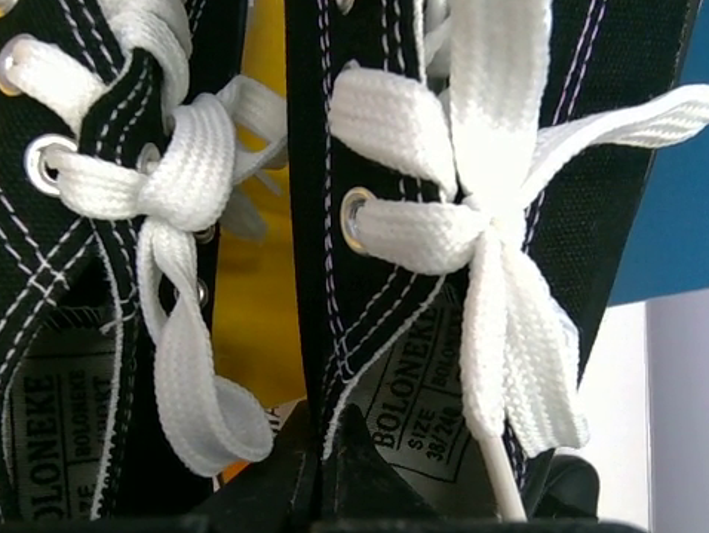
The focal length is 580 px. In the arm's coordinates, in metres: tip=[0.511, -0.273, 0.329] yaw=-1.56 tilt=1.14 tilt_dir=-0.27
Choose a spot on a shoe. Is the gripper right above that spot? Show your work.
Shoe: at (63, 162)
Going straight down, the gripper lands at: (330, 411)
Offset right in the picture: about -0.068 m
Offset up in the picture: about 0.036 m
Picture right, in the arm's axes = (cos(yaw), sin(yaw)) = (cos(-1.56), sin(-1.56)) = (0.011, -1.000)
Picture up, in the arm's axes = (-sin(yaw), cos(yaw)) = (1.000, 0.011)
Move = offset right * picture right + offset up * picture up = -0.068 * (0.011, -1.000) + 0.036 * (1.000, 0.011) = (0.035, 0.068) m
New position = tip + move = (0.511, -0.273) + (0.035, 0.068) = (0.546, -0.205) m
Length of the move = sqrt(0.035^2 + 0.068^2) = 0.076 m
Lined up (within 0.02 m)? 0.076 >= 0.02, so no
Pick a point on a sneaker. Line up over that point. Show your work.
Sneaker: at (482, 123)
Going straight down, the gripper lands at: (330, 411)
Offset right in the picture: about -0.015 m (measured parallel to the ground, though from here the point appears right of the landing spot)
Offset up in the picture: about 0.037 m
Picture right, in the arm's axes = (cos(yaw), sin(yaw)) = (cos(-1.56), sin(-1.56)) = (0.011, -1.000)
Picture up, in the arm's axes = (-sin(yaw), cos(yaw)) = (1.000, 0.011)
Move = offset right * picture right + offset up * picture up = -0.015 * (0.011, -1.000) + 0.037 * (1.000, 0.011) = (0.037, 0.015) m
New position = tip + move = (0.511, -0.273) + (0.037, 0.015) = (0.548, -0.258) m
Length of the move = sqrt(0.037^2 + 0.015^2) = 0.040 m
Lined up before moving (within 0.02 m)? 0.040 >= 0.02, so no
